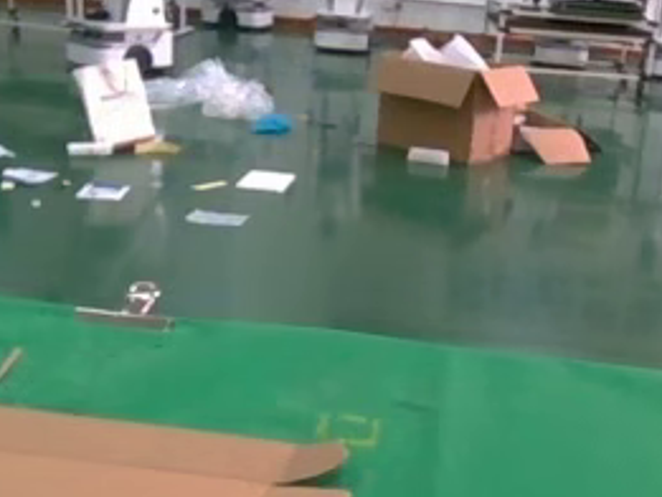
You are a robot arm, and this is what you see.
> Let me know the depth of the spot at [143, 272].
2950mm.
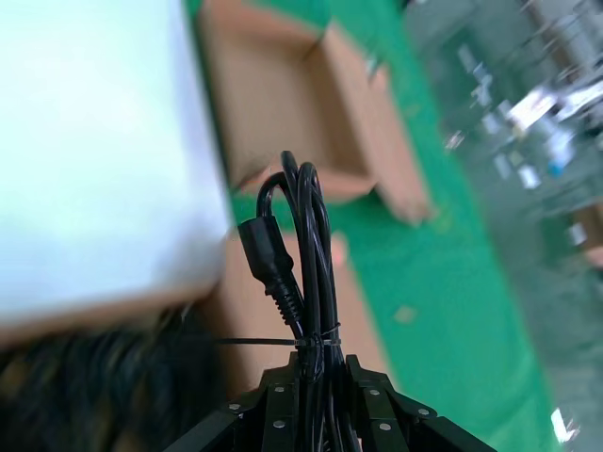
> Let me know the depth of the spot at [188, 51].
427mm.
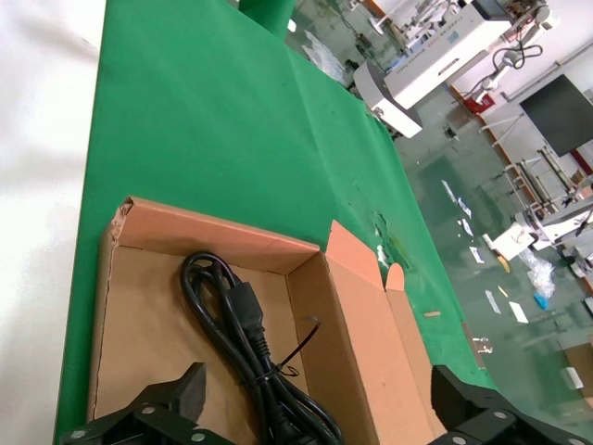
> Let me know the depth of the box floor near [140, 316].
242mm.
